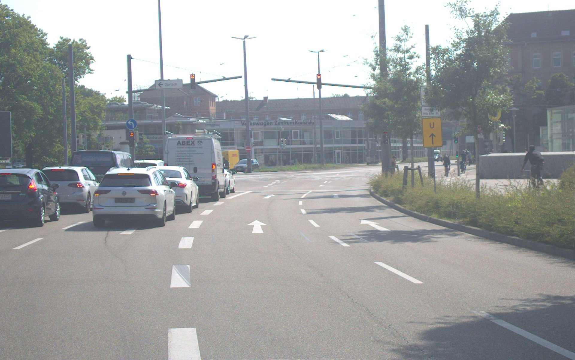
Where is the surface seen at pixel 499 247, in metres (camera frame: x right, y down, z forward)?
(3.85, 1.27, 18.45)

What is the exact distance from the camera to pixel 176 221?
26834mm

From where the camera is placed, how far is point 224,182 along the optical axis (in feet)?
128

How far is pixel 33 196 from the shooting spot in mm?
24847

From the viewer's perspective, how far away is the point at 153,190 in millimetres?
24369

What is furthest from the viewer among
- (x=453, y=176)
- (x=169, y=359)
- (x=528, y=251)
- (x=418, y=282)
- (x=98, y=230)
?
(x=453, y=176)

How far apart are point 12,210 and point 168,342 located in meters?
16.9

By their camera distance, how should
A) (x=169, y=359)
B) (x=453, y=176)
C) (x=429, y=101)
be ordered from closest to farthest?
1. (x=169, y=359)
2. (x=429, y=101)
3. (x=453, y=176)

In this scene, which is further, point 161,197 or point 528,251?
point 161,197

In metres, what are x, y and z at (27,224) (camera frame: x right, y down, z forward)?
(-6.52, 1.20, 25.94)

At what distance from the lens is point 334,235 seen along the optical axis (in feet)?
70.6

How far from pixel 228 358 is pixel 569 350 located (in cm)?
285

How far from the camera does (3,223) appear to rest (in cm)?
2642

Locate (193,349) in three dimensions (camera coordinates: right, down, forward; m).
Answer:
(-0.76, 1.43, 8.51)

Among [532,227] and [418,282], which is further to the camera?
[532,227]

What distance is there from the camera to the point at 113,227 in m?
24.7

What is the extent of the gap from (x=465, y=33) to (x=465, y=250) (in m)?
8.74

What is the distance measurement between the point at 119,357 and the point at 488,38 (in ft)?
60.0

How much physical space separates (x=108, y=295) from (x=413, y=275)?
4.13 meters

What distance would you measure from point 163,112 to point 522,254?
40329 millimetres

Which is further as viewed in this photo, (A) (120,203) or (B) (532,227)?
(A) (120,203)

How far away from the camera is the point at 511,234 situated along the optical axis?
1982 cm

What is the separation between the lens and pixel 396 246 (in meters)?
18.9
